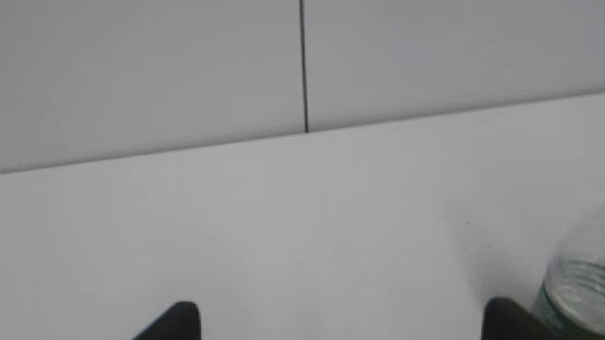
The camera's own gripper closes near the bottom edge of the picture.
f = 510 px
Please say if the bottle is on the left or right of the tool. right
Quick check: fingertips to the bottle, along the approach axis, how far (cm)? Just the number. 14.8
